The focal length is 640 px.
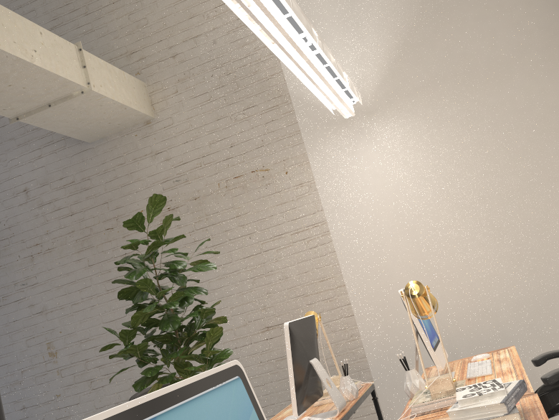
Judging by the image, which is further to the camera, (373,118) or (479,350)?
(373,118)

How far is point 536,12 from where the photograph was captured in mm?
4180

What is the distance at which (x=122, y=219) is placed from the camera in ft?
16.4

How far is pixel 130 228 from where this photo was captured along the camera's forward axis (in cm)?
234

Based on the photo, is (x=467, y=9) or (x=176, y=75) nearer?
(x=467, y=9)

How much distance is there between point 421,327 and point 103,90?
2.67 meters

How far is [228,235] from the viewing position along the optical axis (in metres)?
4.72

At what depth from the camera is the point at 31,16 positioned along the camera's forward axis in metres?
5.41

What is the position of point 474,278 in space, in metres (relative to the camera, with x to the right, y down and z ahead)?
(1.30, 0.45, 4.16)

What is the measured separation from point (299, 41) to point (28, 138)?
3201 millimetres

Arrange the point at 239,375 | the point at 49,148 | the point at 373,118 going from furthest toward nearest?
the point at 49,148 > the point at 373,118 > the point at 239,375

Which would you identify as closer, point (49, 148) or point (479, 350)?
point (479, 350)

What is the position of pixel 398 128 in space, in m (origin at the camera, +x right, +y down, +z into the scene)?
(0.83, -0.56, 4.40)

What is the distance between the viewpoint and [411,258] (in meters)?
4.30

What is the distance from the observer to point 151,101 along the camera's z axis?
5006 millimetres

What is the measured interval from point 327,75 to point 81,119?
2.02m

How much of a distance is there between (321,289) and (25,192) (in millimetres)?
2599

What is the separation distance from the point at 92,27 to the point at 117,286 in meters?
2.09

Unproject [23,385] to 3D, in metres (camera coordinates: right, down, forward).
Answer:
(-2.03, 1.40, 5.15)

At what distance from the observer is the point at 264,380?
455 centimetres

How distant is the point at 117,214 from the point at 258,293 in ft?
4.30

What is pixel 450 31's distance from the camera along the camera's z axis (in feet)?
14.3

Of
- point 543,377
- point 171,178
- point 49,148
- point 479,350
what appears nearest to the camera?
point 543,377
